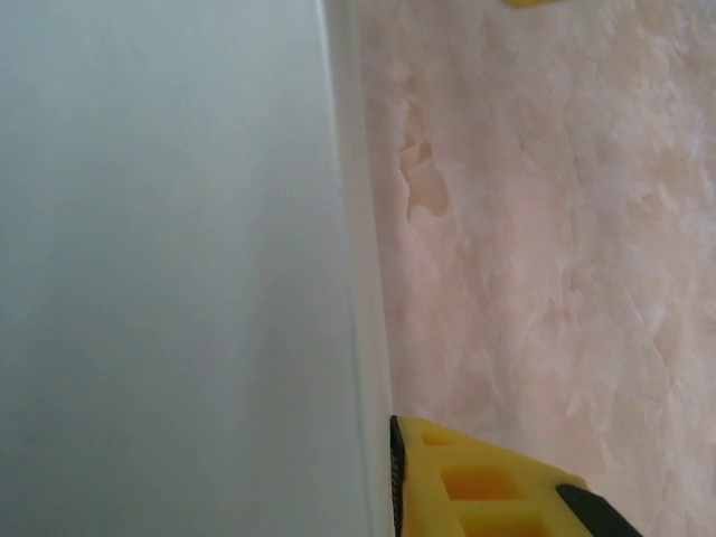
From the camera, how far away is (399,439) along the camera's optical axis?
0.078 metres

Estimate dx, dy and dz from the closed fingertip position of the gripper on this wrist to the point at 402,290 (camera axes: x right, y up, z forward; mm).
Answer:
(20, 27, 111)

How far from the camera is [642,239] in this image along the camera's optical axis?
0.287m

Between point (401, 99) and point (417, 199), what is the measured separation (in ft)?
0.176

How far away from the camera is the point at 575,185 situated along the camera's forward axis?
0.881 feet

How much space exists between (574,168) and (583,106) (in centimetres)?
4.8

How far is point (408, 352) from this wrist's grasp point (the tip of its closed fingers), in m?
0.109

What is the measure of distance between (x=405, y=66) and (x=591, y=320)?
0.176m

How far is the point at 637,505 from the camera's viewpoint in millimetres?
243

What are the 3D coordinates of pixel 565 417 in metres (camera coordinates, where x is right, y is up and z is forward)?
(0.110, -0.077, 0.232)

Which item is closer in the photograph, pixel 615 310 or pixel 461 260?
pixel 461 260

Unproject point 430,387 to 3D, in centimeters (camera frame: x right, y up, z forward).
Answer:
(3.3, -5.2, 20.1)

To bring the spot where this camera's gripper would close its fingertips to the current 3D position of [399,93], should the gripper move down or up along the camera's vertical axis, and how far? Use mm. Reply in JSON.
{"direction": "up", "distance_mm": 127}

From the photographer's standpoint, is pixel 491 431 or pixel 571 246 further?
pixel 571 246

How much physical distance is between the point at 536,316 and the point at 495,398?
0.052 meters

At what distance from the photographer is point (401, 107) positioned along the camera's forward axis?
223mm

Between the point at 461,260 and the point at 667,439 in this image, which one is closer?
the point at 461,260

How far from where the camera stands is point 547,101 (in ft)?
0.891

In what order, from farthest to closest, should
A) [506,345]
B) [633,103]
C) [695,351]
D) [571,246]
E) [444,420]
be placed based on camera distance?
[633,103]
[695,351]
[571,246]
[506,345]
[444,420]

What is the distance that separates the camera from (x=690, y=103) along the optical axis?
34.3cm

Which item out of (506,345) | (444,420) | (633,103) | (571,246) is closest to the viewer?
(444,420)

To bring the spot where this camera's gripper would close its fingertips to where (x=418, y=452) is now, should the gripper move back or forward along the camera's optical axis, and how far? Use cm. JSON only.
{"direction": "back", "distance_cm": 2.0}

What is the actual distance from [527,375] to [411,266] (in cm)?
8.6

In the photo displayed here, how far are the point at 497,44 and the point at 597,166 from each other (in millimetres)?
100

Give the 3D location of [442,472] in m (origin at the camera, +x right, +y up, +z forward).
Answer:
(0.013, -0.032, 0.070)

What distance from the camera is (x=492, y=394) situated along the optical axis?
0.707 feet

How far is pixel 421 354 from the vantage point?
20.3 centimetres
